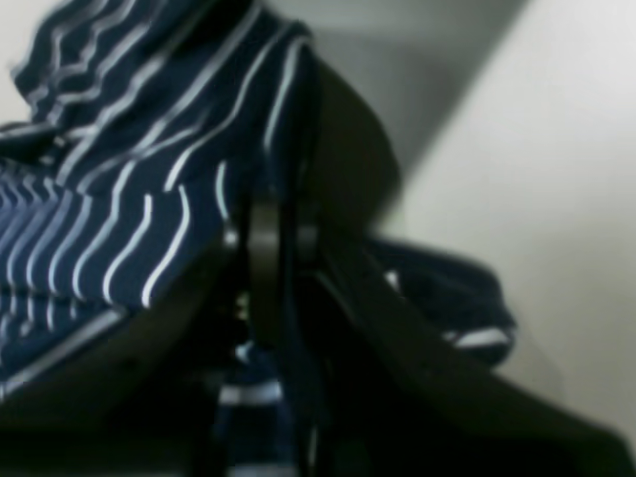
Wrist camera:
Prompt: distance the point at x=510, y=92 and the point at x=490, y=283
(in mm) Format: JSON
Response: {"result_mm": 63}

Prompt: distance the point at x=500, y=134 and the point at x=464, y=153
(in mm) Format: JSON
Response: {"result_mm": 12}

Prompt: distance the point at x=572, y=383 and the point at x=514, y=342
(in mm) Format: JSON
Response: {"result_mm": 19}

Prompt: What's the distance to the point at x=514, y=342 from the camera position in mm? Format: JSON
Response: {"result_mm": 118}

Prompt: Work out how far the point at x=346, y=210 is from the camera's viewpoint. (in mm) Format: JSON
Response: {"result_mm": 138}

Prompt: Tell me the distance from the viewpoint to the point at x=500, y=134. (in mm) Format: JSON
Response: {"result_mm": 127}

